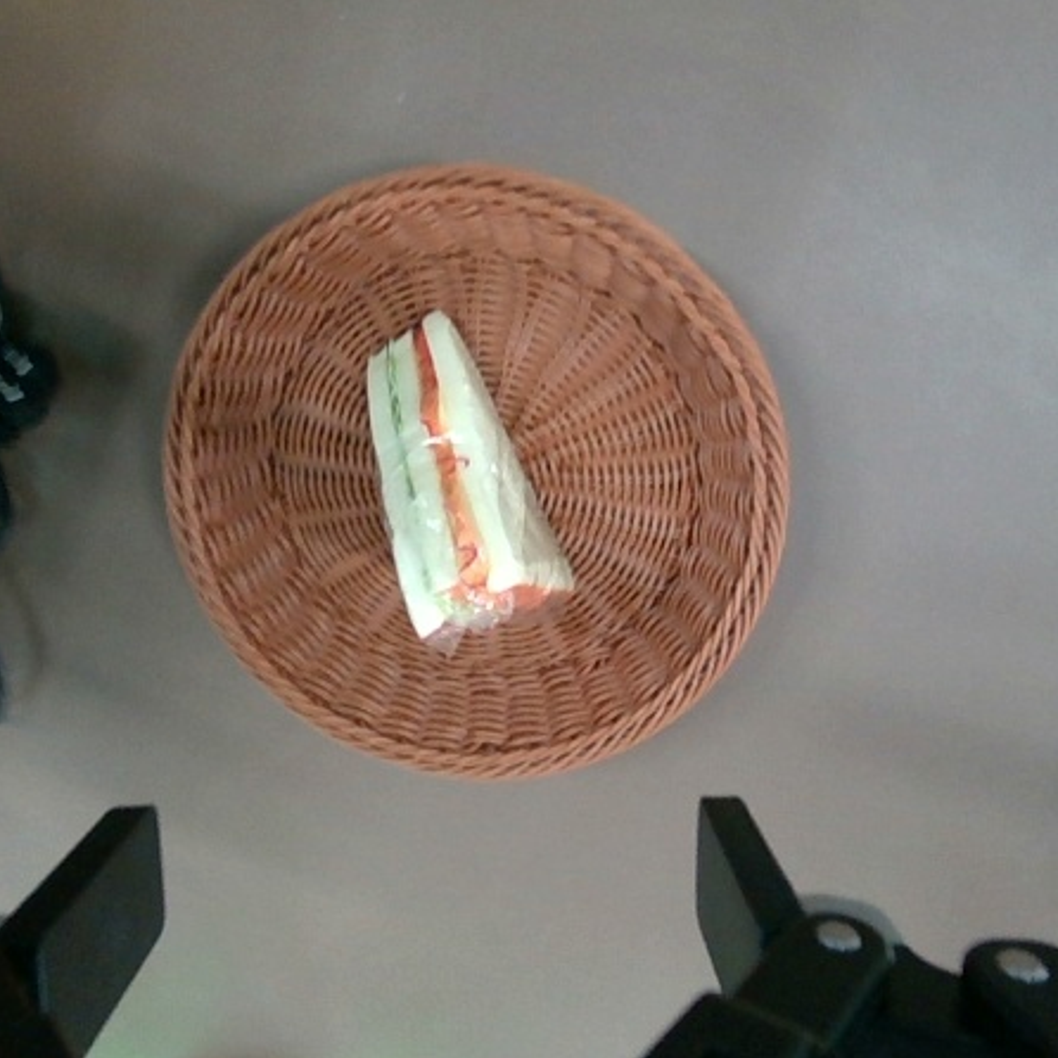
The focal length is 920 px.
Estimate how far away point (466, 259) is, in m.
0.439
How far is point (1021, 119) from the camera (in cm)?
41.4
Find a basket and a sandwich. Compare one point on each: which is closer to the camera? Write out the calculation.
Basket: pixel (269, 636), depth ≈ 47.0 cm
Sandwich: pixel (459, 489), depth ≈ 38.1 cm
Depths: 38.1 < 47.0
Closer to the camera: sandwich
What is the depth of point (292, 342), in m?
0.451
